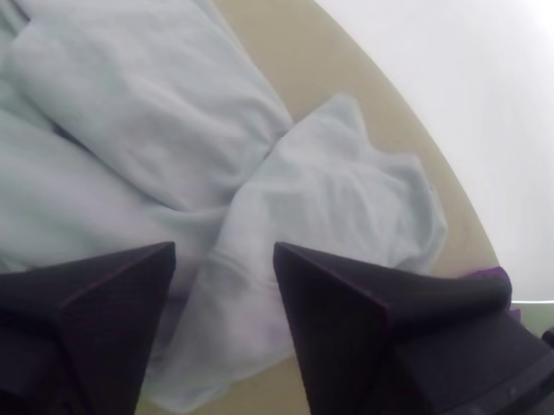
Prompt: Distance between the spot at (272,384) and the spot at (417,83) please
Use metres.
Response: 0.404 m

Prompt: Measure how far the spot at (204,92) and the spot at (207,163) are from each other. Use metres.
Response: 0.042 m

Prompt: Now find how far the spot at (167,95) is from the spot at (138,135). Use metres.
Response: 0.028 m

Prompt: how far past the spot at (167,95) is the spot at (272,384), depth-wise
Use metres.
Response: 0.062 m

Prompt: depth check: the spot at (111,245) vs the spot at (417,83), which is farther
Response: The spot at (417,83)

